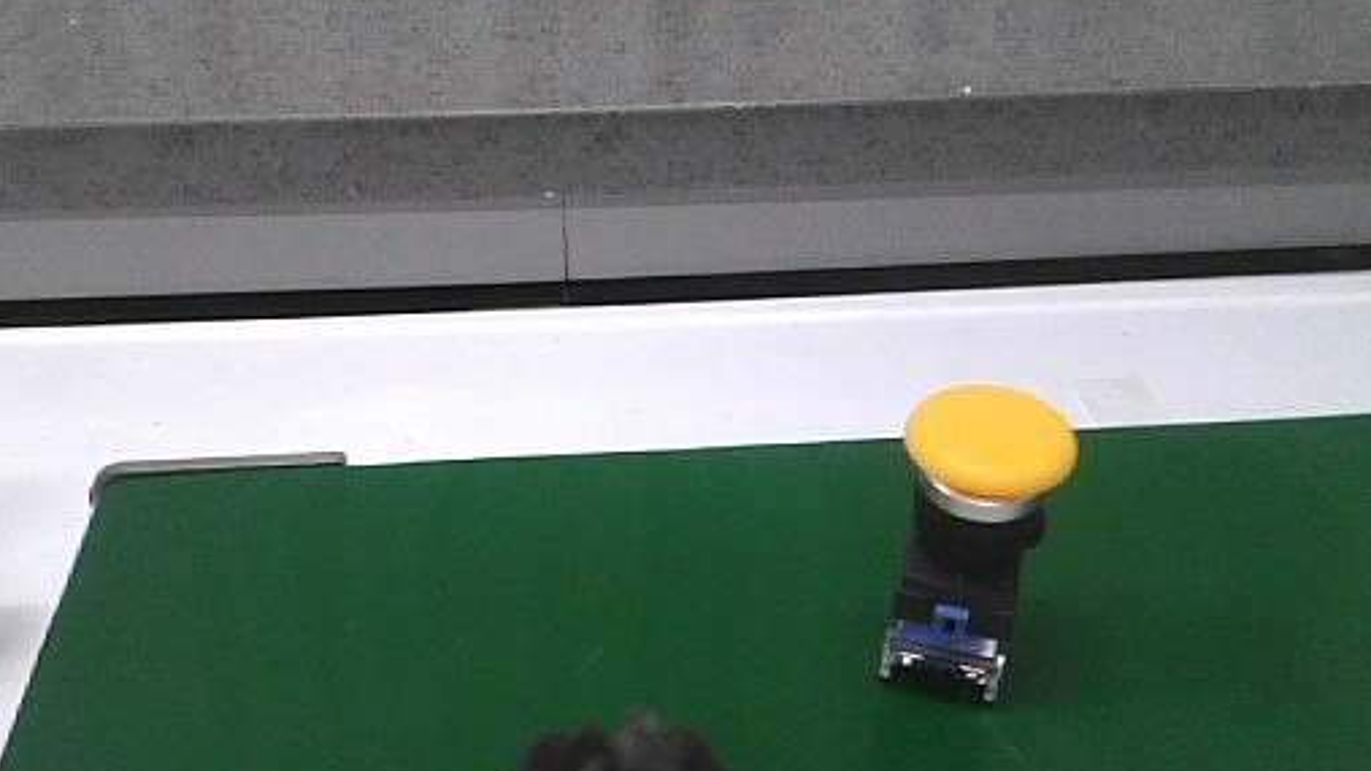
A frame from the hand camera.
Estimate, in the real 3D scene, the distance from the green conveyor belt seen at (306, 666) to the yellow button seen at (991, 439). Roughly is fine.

roughly 7 inches

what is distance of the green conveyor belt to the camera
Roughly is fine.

roughly 14 inches

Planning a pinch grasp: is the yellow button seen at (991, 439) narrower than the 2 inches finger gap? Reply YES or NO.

YES

